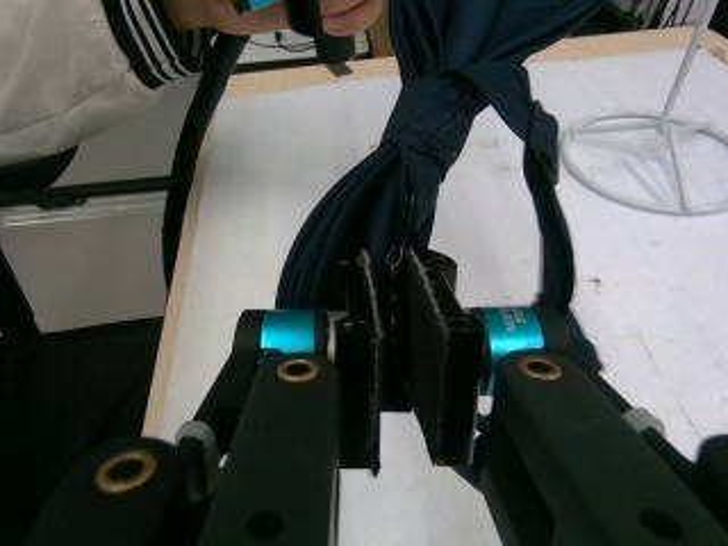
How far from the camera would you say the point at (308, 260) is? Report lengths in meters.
0.118 meters
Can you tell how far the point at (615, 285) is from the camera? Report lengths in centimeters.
30.9 centimeters
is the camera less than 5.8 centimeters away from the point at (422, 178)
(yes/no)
no
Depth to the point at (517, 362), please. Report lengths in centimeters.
7.3 centimeters
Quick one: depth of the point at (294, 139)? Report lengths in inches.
17.4 inches
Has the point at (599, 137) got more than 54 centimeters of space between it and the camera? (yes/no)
no
